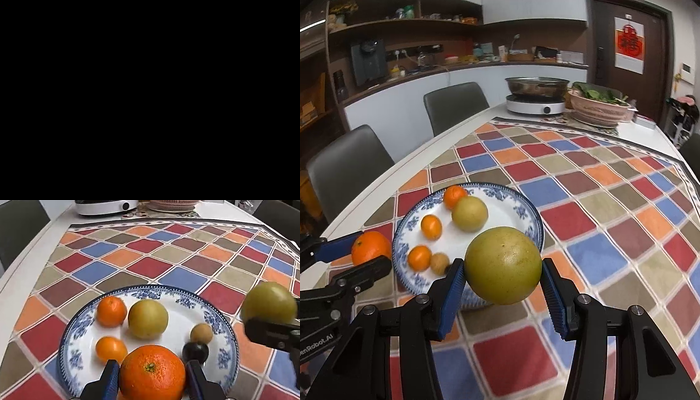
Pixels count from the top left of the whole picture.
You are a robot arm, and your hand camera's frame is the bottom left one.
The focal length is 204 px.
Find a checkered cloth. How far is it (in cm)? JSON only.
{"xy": [188, 261], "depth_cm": 40.8}
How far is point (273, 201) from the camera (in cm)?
69.9
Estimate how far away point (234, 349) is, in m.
0.229
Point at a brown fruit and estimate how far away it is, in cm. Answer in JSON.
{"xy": [201, 333], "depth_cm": 23.6}
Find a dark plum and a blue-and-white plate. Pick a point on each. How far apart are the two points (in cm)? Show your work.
Dark plum: pixel (195, 351), depth ≈ 21.4 cm
Blue-and-white plate: pixel (218, 354), depth ≈ 23.0 cm
Difference across the image ≈ 3.2 cm
Depth difference = 23.0 - 21.4 = 1.6 cm
Distance = √(difference across the image² + depth difference²) = √(3.2² + 1.6²) = 3.6 cm
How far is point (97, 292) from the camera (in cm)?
33.0
